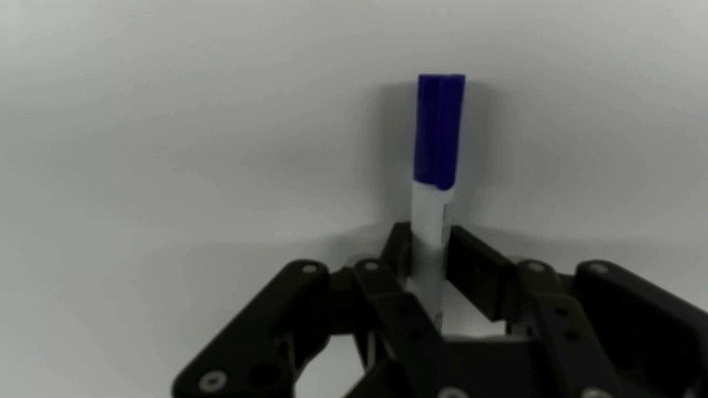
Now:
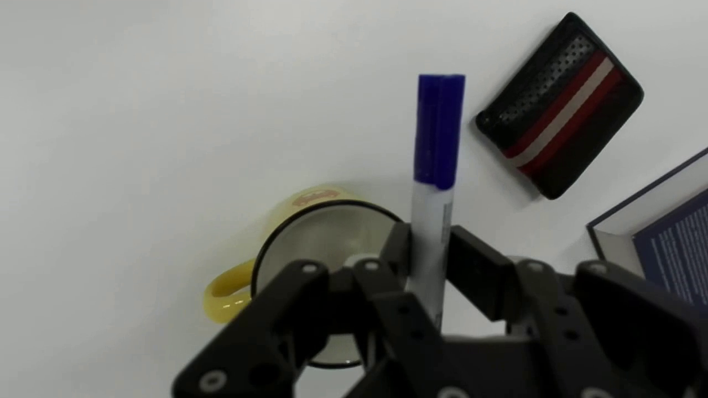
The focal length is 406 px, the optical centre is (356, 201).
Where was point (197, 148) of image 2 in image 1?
hidden
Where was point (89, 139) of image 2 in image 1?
[101, 295]
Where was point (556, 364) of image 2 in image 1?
on the gripper
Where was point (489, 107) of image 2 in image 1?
out of view
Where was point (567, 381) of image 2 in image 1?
on the gripper
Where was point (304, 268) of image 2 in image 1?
on the gripper
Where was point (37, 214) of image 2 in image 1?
[13, 354]
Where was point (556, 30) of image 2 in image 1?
out of view
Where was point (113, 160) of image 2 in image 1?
[122, 327]
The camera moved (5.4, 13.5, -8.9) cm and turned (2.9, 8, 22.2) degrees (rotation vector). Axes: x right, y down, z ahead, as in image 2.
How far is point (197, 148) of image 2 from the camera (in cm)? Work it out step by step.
In image 1: hidden, so can't triangulate
Depth by eye: about 26.8 cm
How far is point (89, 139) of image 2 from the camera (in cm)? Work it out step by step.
In image 1: (101, 295)
Lens distortion: small
With the camera's turn undone = (101, 295) rotated by (-2.9, -8, -22.2) degrees = (77, 439)
Parallax in y = 439 - 139 = 300 px
Pixels from centre = 439 - 201 = 238 px
Depth = (focal length * move down - pixels from centre * move ahead) / parallax = (406 * 13.5 - 238 * (-8.9)) / 300 = (5481 - (-2118.2)) / 300 = 7599.2 / 300 = 25.3 cm
